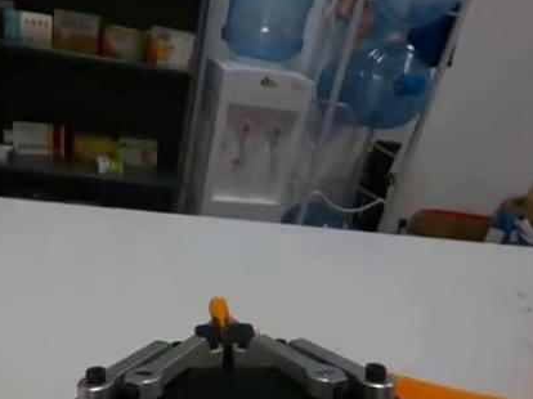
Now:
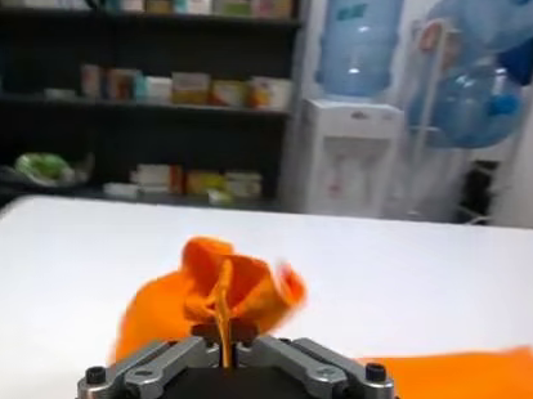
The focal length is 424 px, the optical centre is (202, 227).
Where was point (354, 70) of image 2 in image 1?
[265, 29]
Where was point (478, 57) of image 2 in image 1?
[391, 30]
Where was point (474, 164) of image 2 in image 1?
[376, 144]
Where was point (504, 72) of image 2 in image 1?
[413, 50]
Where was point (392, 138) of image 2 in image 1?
[300, 111]
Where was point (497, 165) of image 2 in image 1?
[399, 147]
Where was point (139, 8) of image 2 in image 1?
out of view
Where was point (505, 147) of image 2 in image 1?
[408, 129]
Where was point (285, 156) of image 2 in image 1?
[186, 122]
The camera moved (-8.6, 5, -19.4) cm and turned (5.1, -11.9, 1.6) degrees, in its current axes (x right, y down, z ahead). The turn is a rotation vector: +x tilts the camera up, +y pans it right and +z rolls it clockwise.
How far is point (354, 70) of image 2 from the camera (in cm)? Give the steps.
In image 1: (265, 29)
Lens distortion: small
Without the rotation = (265, 29) rotated by (-5.1, 11.9, -1.6) degrees = (350, 62)
Disparity in y = 62 - 70 = -8 px, too small to triangulate
Estimated depth ≈ 150.0 cm
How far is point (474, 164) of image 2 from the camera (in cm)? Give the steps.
In image 1: (376, 144)
Lens distortion: small
Without the rotation = (376, 144) rotated by (-5.1, 11.9, -1.6) degrees = (484, 169)
Disparity in x = 484 - 474 = 10 px
Pixels from centre = 484 - 202 = 282 px
Depth = (focal length × move right - pixels from centre × move ahead) / disparity = (424 × (-8.6) - 282 × (-19.4)) / 10 = (-3646.4 - (-5470.8)) / 10 = 1824.4 / 10 = 182.4 cm
